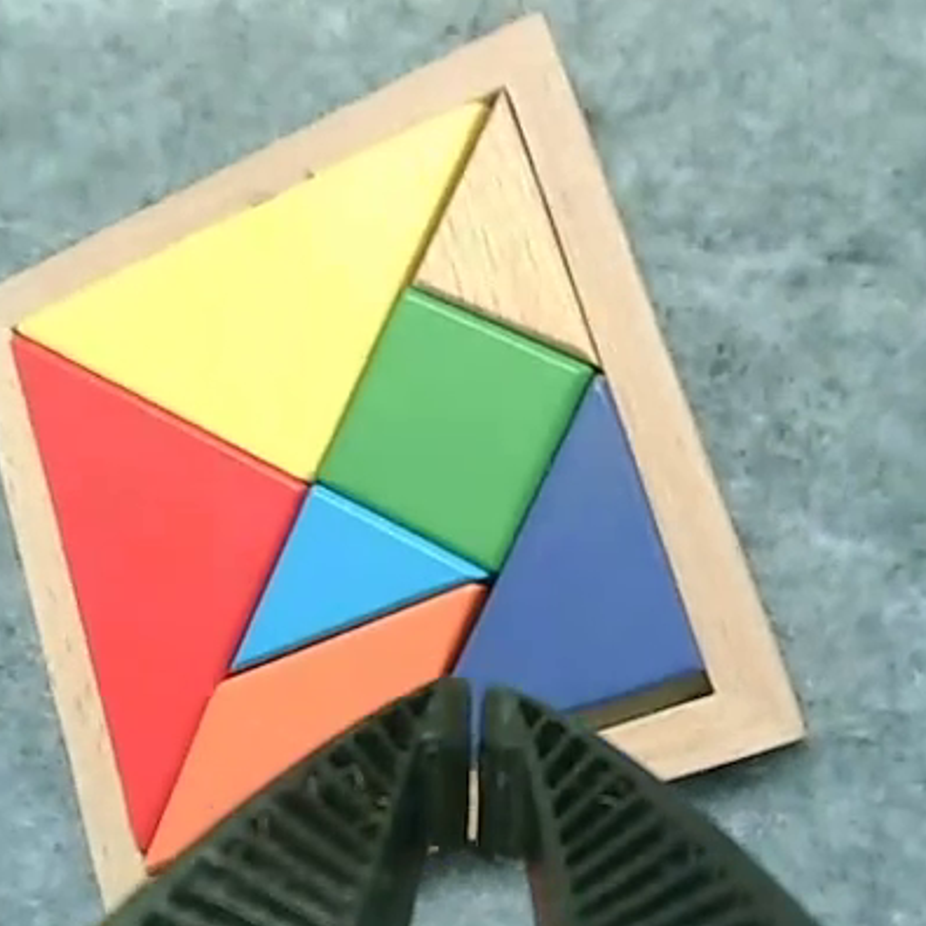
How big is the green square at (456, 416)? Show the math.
True size ≈ 3.5 cm
Opposite edges: (402, 526), (502, 327)
Size in the image = √((502 − 402)² + (526 − 327)²) = 223 px
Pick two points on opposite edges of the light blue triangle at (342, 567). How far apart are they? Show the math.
True size ≈ 2.3 cm
Opposite edges: (313, 489), (361, 619)
Size in the image = √((361 − 313)² + (619 − 489)²) = 139 px
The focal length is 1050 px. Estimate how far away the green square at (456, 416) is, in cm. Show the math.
Depth = focal length × true size ÷ size in the image = 1050 × 3.5 ÷ 223 = 16.5 cm
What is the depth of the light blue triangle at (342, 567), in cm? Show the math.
Depth = focal length × true size ÷ size in the image = 1050 × 2.3 ÷ 139 = 17.4 cm
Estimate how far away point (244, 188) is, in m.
0.18
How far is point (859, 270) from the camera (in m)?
0.16
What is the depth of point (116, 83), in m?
0.20
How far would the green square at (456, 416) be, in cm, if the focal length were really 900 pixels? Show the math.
Depth = focal length × true size ÷ size in the image = 900 × 3.5 ÷ 223 = 14.1 cm
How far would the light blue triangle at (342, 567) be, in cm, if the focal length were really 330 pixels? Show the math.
Depth = focal length × true size ÷ size in the image = 330 × 2.3 ÷ 139 = 5.5 cm
